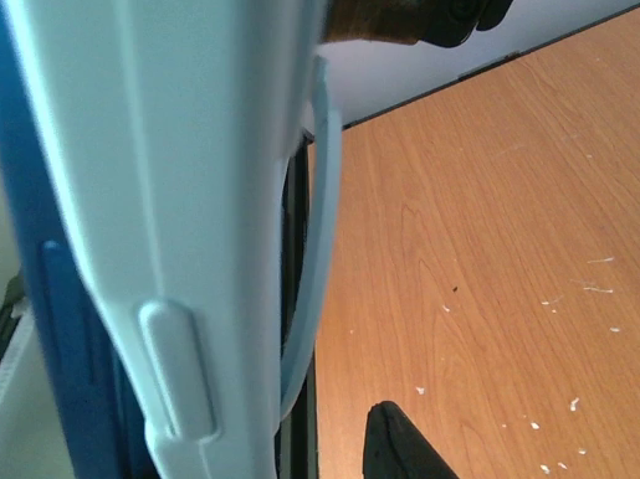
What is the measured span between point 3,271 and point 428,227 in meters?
1.066

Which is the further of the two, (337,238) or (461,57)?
(461,57)

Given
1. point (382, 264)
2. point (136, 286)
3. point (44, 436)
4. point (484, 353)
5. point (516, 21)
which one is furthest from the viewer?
point (516, 21)

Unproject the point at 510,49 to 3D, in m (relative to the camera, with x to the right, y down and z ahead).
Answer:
(0.272, -0.273, 0.711)

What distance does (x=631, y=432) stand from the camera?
32.8 cm

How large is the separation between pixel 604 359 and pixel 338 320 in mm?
233

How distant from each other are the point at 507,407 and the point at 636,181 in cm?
24.5

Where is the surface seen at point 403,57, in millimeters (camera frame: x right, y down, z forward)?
(121, -265, 718)

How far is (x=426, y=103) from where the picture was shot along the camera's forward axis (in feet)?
2.188

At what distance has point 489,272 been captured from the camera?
1.496 ft

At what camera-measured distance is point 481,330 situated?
1.382 feet

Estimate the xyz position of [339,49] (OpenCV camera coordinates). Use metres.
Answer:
(0.028, -0.275, 0.709)

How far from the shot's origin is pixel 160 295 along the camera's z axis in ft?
0.136

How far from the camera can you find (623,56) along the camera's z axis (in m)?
0.562

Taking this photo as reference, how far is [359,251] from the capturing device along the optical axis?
1.787 ft

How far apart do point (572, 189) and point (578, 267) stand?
9.4cm

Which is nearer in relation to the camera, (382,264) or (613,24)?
(382,264)

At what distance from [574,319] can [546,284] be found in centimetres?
4.0

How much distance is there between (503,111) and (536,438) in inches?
15.25

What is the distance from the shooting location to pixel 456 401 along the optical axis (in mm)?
391

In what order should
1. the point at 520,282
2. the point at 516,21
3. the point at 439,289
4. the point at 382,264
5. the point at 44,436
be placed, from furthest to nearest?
the point at 516,21, the point at 44,436, the point at 382,264, the point at 439,289, the point at 520,282

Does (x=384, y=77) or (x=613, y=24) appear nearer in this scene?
(x=613, y=24)

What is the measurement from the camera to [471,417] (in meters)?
0.378
